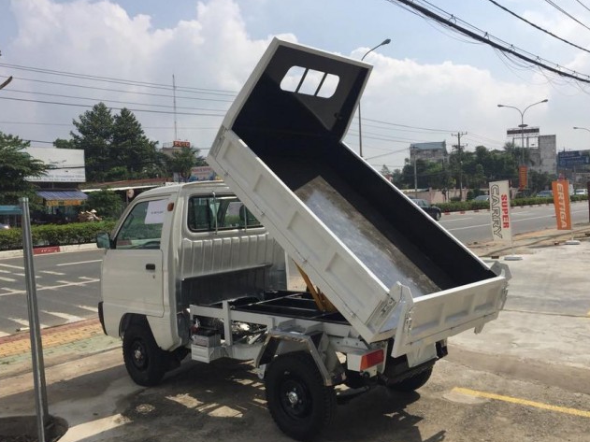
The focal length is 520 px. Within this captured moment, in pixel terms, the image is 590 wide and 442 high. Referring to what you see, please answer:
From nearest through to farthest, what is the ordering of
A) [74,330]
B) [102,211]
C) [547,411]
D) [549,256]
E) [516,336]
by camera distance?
[547,411] → [516,336] → [74,330] → [549,256] → [102,211]

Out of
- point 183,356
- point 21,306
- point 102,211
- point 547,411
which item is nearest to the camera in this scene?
point 547,411

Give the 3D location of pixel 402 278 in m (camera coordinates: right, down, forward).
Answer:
(0.95, 0.50, 4.62)

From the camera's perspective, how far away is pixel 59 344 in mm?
7638

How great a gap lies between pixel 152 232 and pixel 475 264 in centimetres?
322

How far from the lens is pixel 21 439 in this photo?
476 cm

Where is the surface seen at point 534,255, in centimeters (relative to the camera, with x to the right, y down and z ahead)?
(701, 101, 1541)

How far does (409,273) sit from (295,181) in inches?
54.5

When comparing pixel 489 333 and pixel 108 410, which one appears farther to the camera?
pixel 489 333

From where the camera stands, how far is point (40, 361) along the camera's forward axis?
4.49 metres

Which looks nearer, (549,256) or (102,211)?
(549,256)

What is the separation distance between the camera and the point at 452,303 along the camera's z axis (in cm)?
393

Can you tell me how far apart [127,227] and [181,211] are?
3.04 ft

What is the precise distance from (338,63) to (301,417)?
10.6 feet

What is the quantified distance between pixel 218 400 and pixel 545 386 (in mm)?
3262

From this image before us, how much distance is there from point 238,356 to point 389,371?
147 centimetres

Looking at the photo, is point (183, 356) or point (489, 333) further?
point (489, 333)

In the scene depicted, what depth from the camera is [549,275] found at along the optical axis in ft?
39.0

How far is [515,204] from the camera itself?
2297 inches

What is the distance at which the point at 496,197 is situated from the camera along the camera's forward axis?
14775mm

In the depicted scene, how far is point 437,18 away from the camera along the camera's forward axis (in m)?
10.5

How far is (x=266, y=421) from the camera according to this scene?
464 centimetres

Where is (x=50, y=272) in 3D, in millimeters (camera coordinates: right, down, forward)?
(-7222, 1515, 15367)
